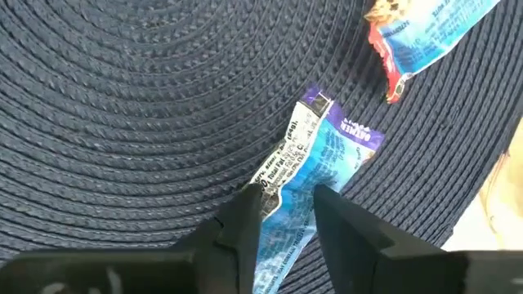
* **wrist-cam vertical offset from the gripper axis to the blue-and-white bar at pixel column 315, row 175:** up by 1.0 centimetres
* **fingertip-to-blue-and-white bar at pixel column 315, row 175 lateral offset:** right by 1.0 centimetres
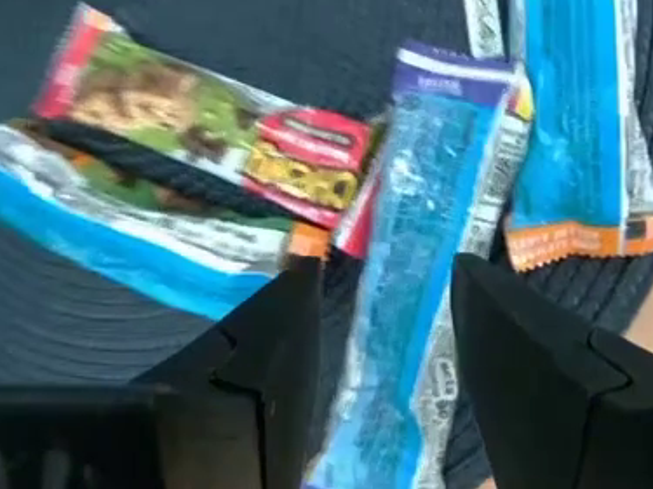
* **wrist-cam vertical offset from the gripper axis to the green-and-red bar at pixel column 213, row 127:** up by 1.3 centimetres
* **fingertip-to-green-and-red bar at pixel column 213, row 127 lateral offset:** left by 4.8 centimetres
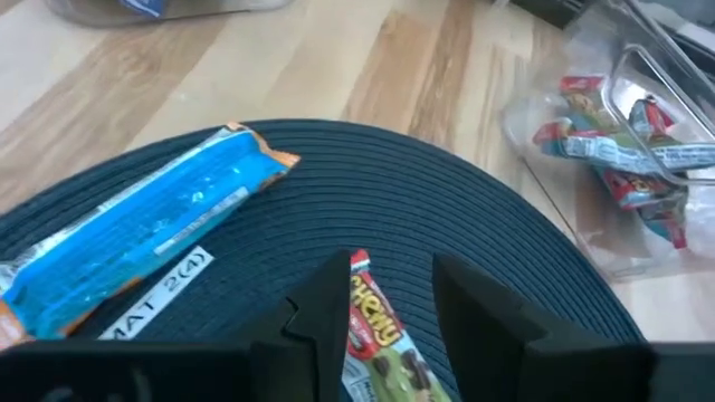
* **wrist-cam vertical offset from the gripper axis to the red-and-green bar at pixel column 378, row 328:** down by 4.9 centimetres
* **fingertip-to-red-and-green bar at pixel column 378, row 328 lateral offset:** left by 0.2 centimetres
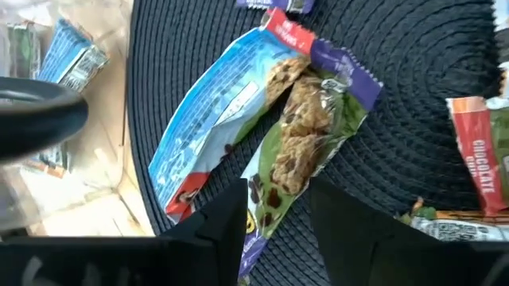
* **wrist-cam vertical offset from the gripper axis to the blue-and-white bar at pixel column 211, row 119:** up by 2.5 centimetres
* **fingertip-to-blue-and-white bar at pixel column 211, row 119 lateral offset:** left by 3.2 centimetres
